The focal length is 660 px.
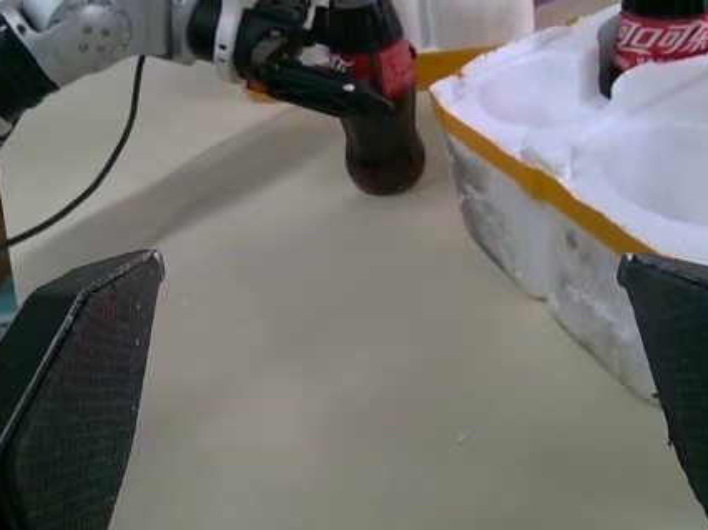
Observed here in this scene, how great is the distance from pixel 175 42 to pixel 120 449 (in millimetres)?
366

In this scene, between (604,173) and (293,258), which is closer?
(604,173)

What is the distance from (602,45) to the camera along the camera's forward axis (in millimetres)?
364

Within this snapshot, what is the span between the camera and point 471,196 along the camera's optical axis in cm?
36.1

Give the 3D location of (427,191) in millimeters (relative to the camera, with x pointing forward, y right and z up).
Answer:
(436, 48, 48)

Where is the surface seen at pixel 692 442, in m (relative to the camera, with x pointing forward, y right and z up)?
(0.089, 0.043, -0.023)

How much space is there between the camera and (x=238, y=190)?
476mm

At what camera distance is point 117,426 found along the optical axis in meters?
0.08

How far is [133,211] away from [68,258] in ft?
0.19

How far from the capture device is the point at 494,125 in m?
0.32

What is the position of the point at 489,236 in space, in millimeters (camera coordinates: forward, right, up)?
(365, 73, 16)

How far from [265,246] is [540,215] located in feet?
0.62

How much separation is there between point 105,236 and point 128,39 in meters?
0.15

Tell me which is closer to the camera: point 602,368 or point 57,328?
point 57,328

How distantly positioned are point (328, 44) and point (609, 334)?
22.2 cm

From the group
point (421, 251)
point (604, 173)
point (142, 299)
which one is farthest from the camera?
point (421, 251)

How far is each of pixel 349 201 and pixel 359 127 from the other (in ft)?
0.18

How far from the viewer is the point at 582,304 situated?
310 mm

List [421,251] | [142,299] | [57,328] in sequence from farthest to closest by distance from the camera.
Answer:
[421,251] → [142,299] → [57,328]

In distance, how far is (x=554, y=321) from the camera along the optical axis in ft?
1.13

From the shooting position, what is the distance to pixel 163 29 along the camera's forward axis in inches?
15.39

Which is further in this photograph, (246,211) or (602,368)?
(246,211)

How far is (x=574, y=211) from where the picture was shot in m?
0.28
